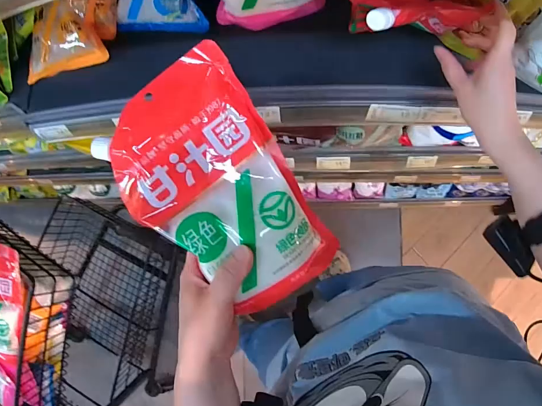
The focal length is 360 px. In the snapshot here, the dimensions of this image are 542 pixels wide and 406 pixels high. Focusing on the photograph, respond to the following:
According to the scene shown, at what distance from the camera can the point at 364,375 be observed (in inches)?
12.52

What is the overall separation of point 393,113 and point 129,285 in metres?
1.08

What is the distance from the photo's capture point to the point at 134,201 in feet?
0.96

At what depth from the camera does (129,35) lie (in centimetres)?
43.0

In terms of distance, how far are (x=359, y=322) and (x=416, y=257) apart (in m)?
1.16

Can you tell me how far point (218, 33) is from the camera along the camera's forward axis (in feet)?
1.39

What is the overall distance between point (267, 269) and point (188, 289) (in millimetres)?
78

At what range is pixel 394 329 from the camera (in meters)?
0.34

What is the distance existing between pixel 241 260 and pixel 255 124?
0.12 m

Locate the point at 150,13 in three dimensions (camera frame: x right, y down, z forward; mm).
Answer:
(-160, -245, 400)

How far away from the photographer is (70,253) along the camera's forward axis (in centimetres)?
119.1

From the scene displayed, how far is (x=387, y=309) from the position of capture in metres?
0.38

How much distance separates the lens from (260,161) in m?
0.30

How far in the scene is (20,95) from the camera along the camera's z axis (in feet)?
1.46

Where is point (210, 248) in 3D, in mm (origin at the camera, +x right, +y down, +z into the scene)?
(-50, 38, 293)

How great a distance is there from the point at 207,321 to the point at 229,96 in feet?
0.63

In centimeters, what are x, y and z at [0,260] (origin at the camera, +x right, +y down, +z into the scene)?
(-47.7, 10.8, 49.2)
